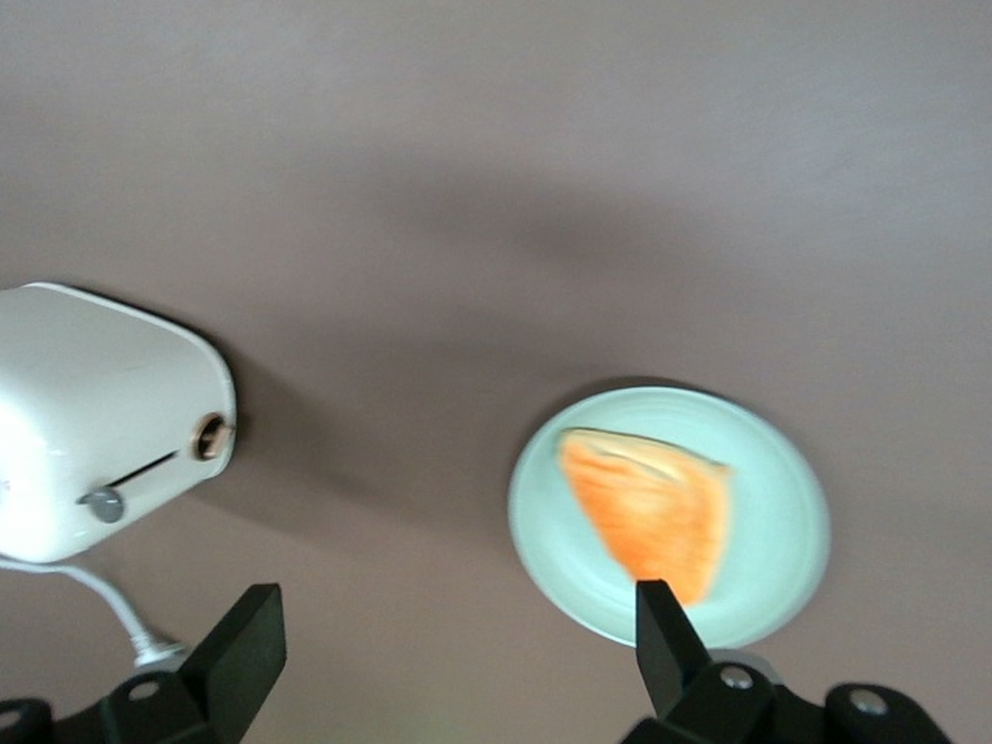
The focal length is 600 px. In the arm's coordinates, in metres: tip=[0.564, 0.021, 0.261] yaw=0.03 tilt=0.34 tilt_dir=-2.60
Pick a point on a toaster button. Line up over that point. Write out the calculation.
Toaster button: at (103, 502)
Where the gripper would land: (605, 343)
Error right in the image ~ -0.286 m
Error up in the image ~ -0.079 m
Image right, in the arm's axes = (cos(yaw), sin(yaw)) = (cos(0.03), sin(0.03)) = (1.000, 0.030)
Image up, in the arm's axes = (-sin(yaw), cos(yaw)) = (-0.030, 1.000)
Move = error right * image right + error up * image up = -0.286 * (1.000, 0.030) + (-0.079) * (-0.030, 1.000) = (-0.284, -0.088) m
Goal = tip + move = (0.564, 0.021) + (-0.284, -0.088) = (0.280, -0.067) m
Length of the move = sqrt((-0.284)**2 + (-0.088)**2) = 0.297 m
Lined up before the move (within 0.02 m)? 0.297 >= 0.02, so no
